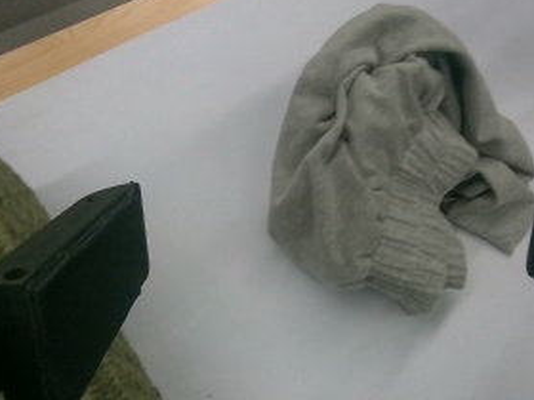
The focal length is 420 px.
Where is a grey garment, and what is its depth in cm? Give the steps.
Pixel: (405, 159)
Opposite edges: (309, 61), (464, 274)
Size in the image = √((464 − 309)² + (274 − 61)²) = 263 px
True size ≈ 15.8 cm
Distance from the camera = focal length × true size / size in the image = 420 × 15.8 / 263 = 25.2 cm
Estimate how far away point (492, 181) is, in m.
0.28
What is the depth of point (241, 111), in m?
0.38
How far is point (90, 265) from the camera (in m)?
0.07
